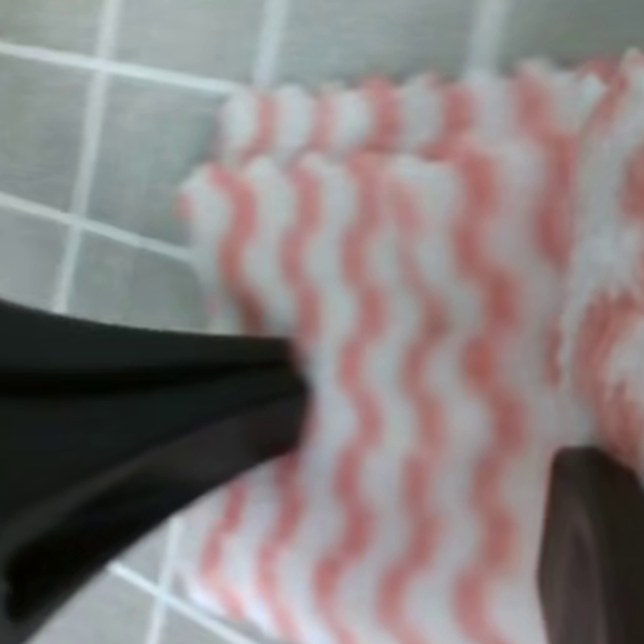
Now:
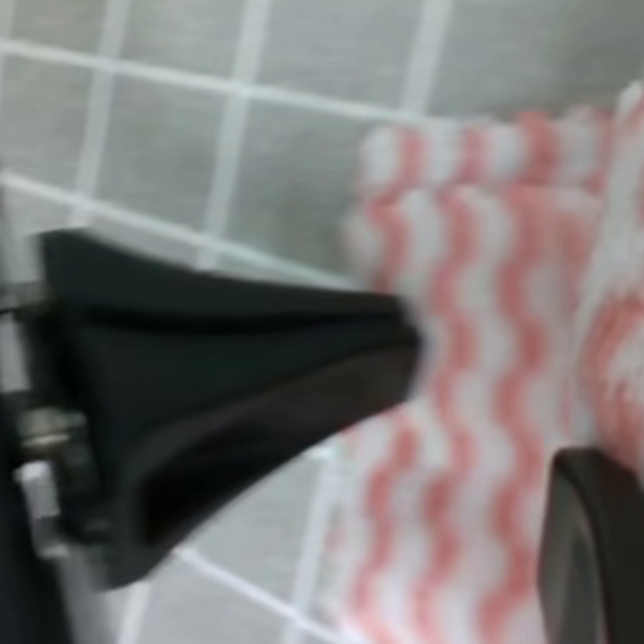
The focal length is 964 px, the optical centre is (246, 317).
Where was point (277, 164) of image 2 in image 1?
[137, 140]
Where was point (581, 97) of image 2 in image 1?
[415, 68]
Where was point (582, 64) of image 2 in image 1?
[416, 35]
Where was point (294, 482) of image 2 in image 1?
hidden
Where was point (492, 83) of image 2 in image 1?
[334, 55]
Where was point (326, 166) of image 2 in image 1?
[183, 141]
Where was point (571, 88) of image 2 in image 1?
[406, 59]
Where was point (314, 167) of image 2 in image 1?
[172, 143]
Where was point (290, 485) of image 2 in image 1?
hidden
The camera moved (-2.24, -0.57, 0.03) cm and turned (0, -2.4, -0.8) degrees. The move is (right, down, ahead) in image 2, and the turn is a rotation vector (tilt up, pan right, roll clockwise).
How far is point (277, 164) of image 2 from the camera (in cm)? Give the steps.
In image 1: (137, 140)
Lens distortion: small
Corrected for the turn = (137, 140) rotated by (0, 2.4, 0.8) degrees = (180, 139)
Parallax in x = 180 - 277 = -97 px
Pixels from centre = 180 - 246 = -66 px
Depth = (focal length * move right - pixels from centre * move ahead) / parallax = (964 * (-2.24) - (-66) * 0.03) / (-97) = (-2159.36 - (-1.98)) / (-97) = -2157.38 / (-97) = 22.2 cm
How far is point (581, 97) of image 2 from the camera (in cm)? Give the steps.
In image 1: (415, 68)
Lens distortion: small
Corrected for the turn = (415, 68) rotated by (0, 2.4, 0.8) degrees = (460, 69)
Parallax in x = 460 - 581 = -121 px
Pixels from centre = 460 - 246 = 214 px
Depth = (focal length * move right - pixels from centre * move ahead) / parallax = (964 * (-2.24) - 214 * 0.03) / (-121) = (-2159.36 - 6.42) / (-121) = -2165.78 / (-121) = 17.9 cm
